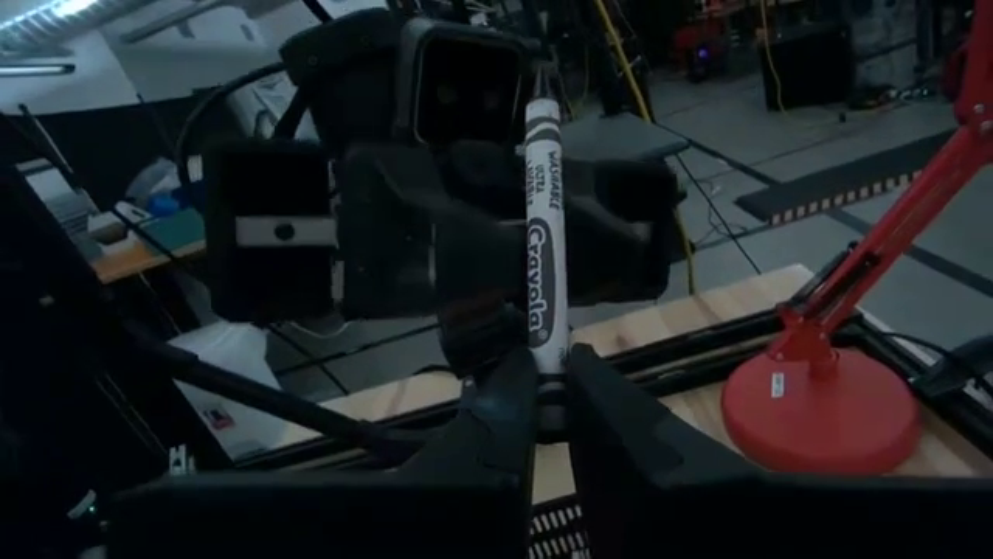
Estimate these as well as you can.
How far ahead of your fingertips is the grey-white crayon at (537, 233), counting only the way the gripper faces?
10 mm or so.
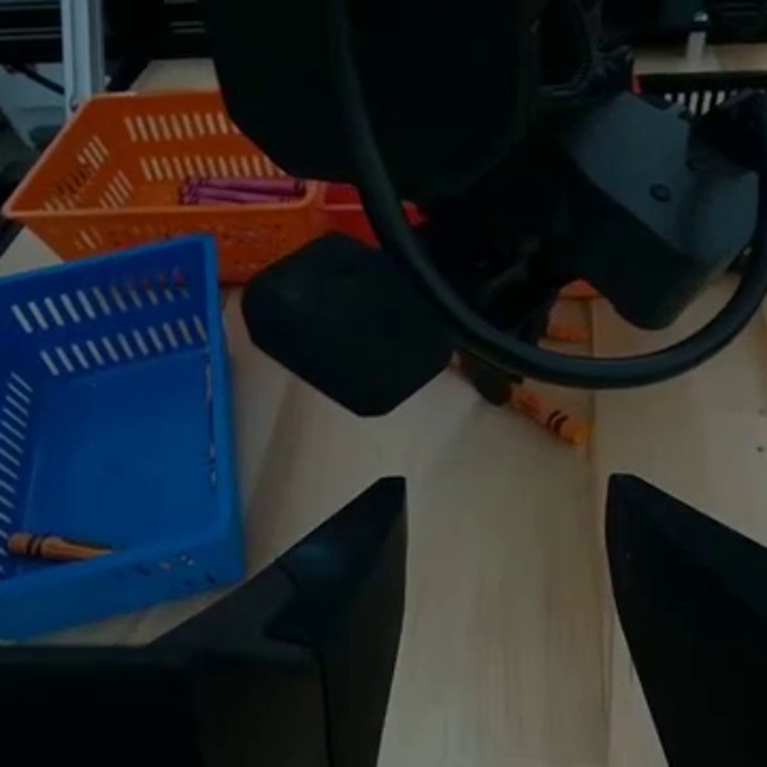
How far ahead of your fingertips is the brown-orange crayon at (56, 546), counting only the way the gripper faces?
128 mm or so.
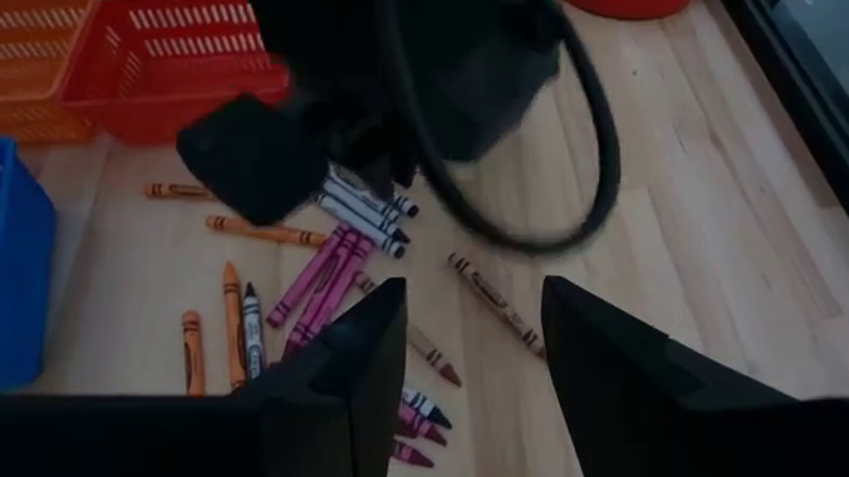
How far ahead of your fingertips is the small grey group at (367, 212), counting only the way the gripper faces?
212 mm or so.
